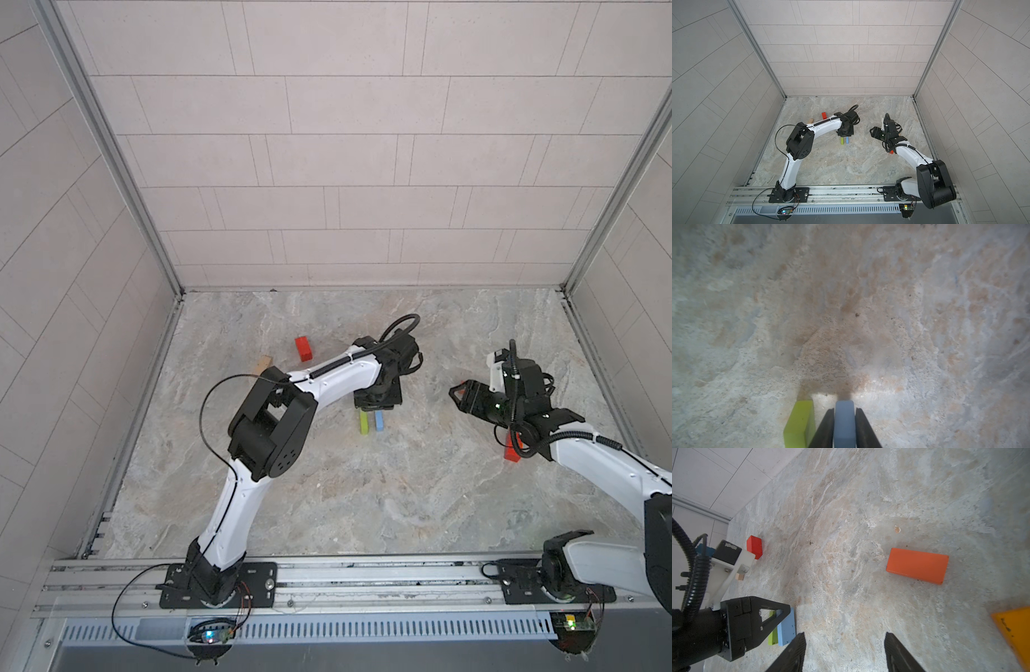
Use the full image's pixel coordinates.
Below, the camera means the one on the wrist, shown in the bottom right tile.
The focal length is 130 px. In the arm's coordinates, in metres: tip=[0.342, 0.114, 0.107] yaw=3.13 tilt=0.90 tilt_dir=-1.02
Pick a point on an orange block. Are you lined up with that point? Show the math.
Orange block: pixel (917, 565)
Going straight down, the gripper lands at: (880, 624)
Offset right in the image: about 0.052 m
Offset up in the image: about 0.065 m
Image right, in the arm's axes = (cos(yaw), sin(yaw)) = (cos(3.13), sin(3.13)) = (-1.000, 0.012)
Image up, in the arm's axes = (-sin(yaw), cos(yaw)) = (-0.012, -1.000)
Move = offset right * image right + offset up * image up = 0.052 * (-1.000, 0.012) + 0.065 * (-0.012, -1.000) = (-0.053, -0.064) m
Target = tip + move = (0.342, 0.114) + (-0.053, -0.064) = (0.289, 0.050) m
Length of the move = sqrt((-0.053)^2 + (-0.064)^2) = 0.083 m
Lined up (within 0.02 m)? 0.083 >= 0.02, so no
